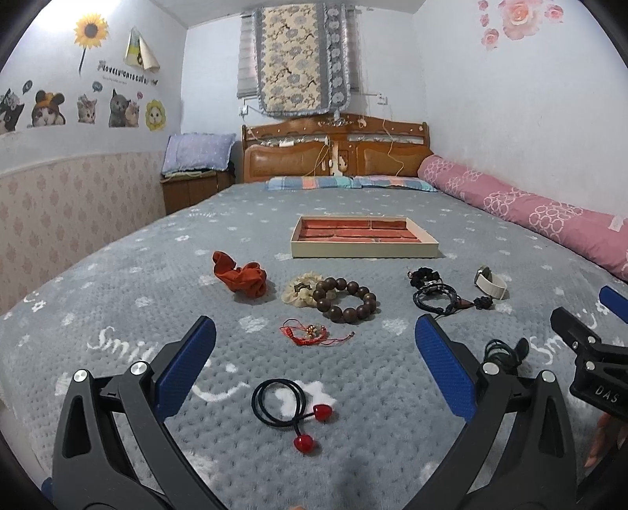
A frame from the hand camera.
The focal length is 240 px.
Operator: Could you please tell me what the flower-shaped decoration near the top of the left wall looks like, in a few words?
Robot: A yellow sunflower
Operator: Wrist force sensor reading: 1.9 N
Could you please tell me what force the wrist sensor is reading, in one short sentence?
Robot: The wrist force sensor is reading 1.9 N.
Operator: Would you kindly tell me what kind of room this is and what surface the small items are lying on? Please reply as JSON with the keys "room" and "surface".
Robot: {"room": "bedroom", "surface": "bed with a grey patterned cover"}
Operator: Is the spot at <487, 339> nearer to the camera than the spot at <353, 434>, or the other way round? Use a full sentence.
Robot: Checking the spot at <353, 434> against the spot at <487, 339>, the one with less depth is the spot at <353, 434>.
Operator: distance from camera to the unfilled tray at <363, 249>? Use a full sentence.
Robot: Measured from the camera, the unfilled tray at <363, 249> is 50.8 cm away.
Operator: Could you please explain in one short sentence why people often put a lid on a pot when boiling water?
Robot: A lid keeps the heat in, so the water boils sooner.
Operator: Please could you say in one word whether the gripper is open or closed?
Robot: Open
